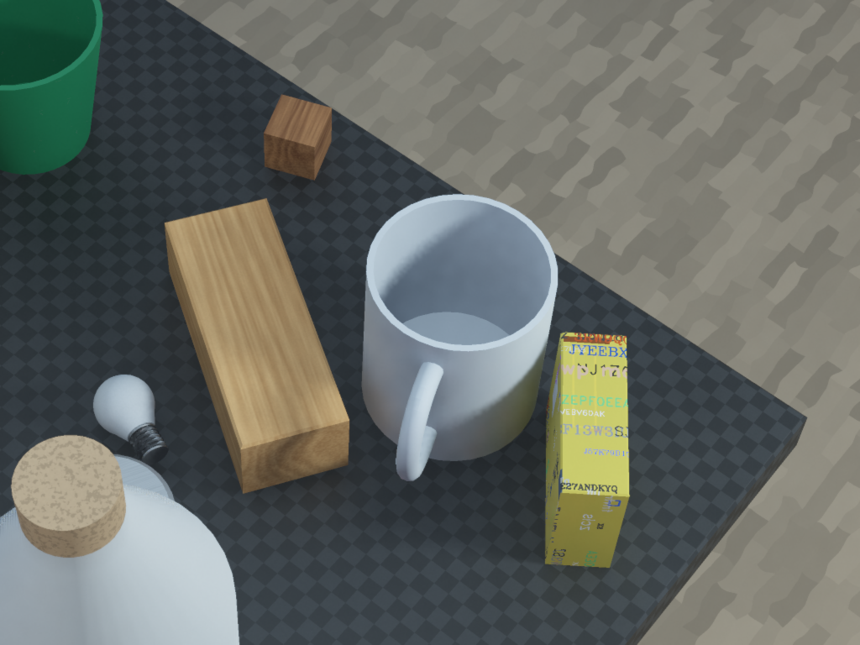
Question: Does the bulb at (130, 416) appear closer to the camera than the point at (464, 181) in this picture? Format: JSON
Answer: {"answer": true}

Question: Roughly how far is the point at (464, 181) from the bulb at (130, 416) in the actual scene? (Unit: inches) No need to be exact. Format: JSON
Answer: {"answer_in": 44}

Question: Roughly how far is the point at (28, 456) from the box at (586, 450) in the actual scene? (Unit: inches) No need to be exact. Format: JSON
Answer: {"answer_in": 14}

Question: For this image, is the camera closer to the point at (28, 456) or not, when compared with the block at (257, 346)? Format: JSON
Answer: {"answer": true}

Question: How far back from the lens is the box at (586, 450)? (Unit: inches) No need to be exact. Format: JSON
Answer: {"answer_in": 33}

